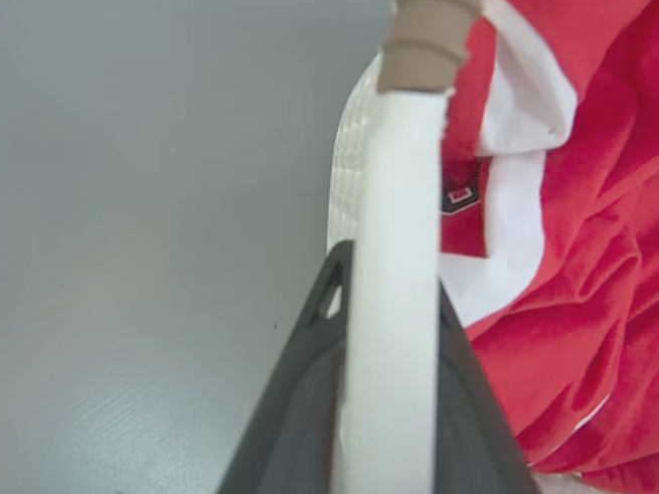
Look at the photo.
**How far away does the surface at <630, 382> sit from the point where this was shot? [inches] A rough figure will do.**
7 inches

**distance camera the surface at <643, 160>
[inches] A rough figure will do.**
6 inches

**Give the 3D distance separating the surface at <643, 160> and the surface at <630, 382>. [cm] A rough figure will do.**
9 centimetres

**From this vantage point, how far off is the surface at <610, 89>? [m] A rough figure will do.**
0.15 metres

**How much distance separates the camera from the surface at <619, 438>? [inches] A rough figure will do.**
8 inches

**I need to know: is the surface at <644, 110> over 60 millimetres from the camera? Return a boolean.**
True

